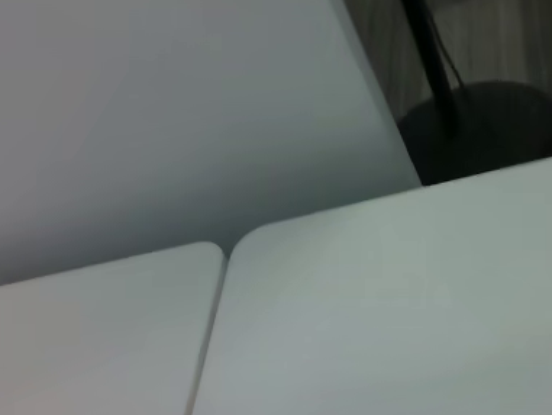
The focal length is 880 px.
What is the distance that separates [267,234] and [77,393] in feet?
0.588

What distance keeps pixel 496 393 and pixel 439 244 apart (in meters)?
0.126

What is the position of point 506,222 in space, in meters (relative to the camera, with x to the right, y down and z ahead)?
(0.149, 0.010, 0.567)

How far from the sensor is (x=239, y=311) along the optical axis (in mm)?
619

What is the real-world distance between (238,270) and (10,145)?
0.211 metres

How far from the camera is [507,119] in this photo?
5.047 feet

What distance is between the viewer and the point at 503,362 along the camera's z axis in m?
0.493

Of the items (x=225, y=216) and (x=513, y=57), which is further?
(x=513, y=57)

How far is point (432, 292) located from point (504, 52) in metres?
1.358

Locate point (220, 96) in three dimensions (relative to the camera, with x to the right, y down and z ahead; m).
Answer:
(-0.040, -0.082, 0.656)

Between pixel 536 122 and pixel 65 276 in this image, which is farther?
pixel 536 122

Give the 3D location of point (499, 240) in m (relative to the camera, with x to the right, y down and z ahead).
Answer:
(0.142, 0.021, 0.558)

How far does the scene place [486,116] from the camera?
1569mm

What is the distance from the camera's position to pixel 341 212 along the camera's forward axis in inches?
25.50

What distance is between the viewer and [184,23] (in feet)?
2.022

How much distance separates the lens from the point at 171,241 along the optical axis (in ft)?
2.512

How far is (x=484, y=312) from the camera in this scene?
20.62 inches

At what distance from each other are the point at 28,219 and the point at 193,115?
0.633ft

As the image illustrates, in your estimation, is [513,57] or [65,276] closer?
[65,276]

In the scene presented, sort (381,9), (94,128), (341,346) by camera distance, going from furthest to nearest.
1. (381,9)
2. (94,128)
3. (341,346)

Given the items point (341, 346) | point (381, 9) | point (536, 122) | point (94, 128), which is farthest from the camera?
point (381, 9)

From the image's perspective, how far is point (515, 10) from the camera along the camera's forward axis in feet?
6.214

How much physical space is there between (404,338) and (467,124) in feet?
3.606
